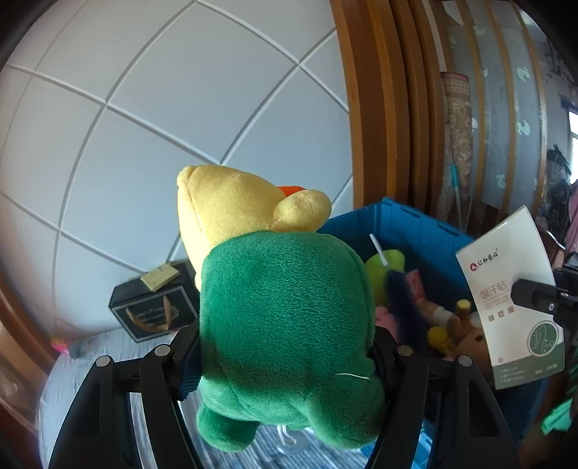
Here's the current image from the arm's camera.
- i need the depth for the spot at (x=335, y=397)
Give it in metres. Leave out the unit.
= 0.063
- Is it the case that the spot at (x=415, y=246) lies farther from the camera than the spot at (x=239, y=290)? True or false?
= True
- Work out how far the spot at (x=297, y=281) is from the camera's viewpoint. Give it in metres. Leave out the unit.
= 0.084
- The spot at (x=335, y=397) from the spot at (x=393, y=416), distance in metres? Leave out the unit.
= 0.023
